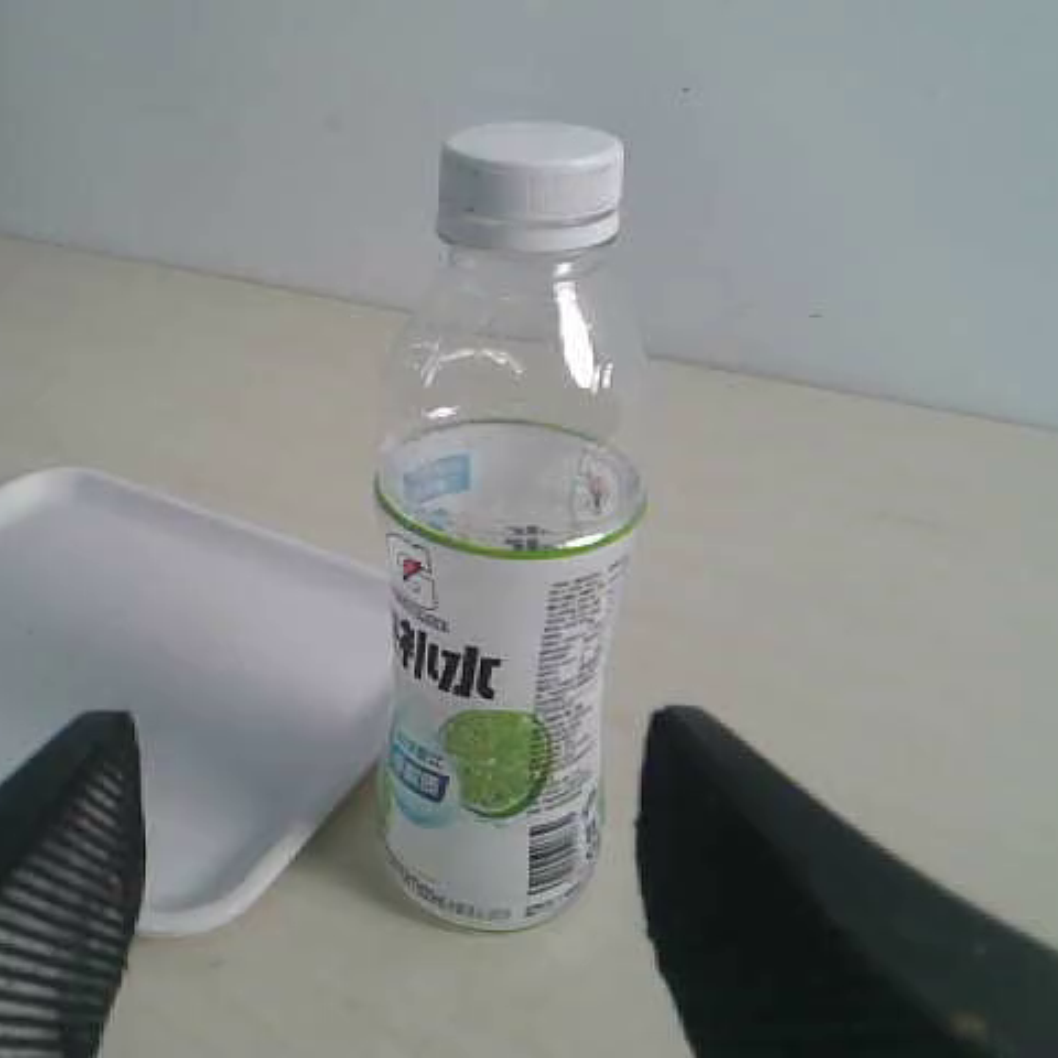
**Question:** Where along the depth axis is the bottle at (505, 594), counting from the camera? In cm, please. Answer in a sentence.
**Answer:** In camera coordinates, the bottle at (505, 594) has a depth of 26.6 cm.

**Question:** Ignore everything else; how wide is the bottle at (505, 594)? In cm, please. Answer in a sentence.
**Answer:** The physical width of the bottle at (505, 594) comes out to 6.3 cm.

